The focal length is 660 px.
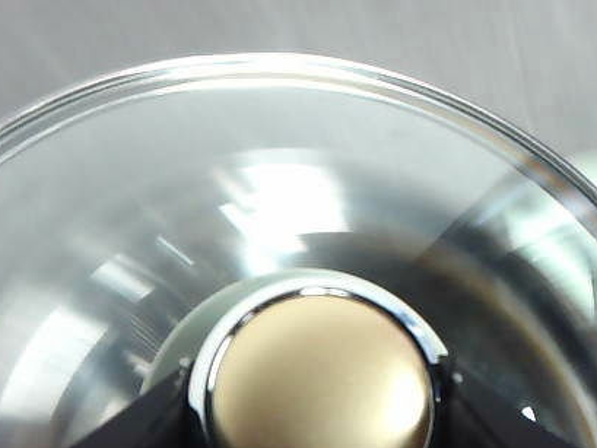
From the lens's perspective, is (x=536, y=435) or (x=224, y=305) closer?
(x=536, y=435)

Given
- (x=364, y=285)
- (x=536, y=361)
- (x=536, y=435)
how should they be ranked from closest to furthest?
(x=536, y=435) < (x=364, y=285) < (x=536, y=361)

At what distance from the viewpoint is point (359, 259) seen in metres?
0.184

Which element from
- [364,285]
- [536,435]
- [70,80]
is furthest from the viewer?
[70,80]

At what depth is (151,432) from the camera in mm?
98

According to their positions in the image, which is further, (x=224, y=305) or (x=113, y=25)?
(x=113, y=25)

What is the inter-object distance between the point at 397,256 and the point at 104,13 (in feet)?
1.378

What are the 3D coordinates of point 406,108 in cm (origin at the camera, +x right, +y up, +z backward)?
(3.1, 3.3, -19.2)

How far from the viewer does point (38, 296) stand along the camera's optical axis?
0.587ft

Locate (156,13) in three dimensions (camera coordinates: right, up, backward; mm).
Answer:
(-110, 164, -529)

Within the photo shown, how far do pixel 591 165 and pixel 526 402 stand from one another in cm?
34.7

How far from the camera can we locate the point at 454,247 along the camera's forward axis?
18.3 cm

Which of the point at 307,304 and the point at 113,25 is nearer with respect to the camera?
the point at 307,304

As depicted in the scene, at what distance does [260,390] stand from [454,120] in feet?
0.373

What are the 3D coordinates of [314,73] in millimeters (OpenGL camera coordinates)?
(5, 44, -194)

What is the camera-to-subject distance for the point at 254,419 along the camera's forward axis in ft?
0.337

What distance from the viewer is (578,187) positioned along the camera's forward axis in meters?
0.179

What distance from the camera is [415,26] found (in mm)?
539

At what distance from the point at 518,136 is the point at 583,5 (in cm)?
44.8

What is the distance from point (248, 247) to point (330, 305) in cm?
7.7

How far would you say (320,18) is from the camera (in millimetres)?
538

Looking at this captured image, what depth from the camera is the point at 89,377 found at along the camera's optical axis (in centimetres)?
17.5
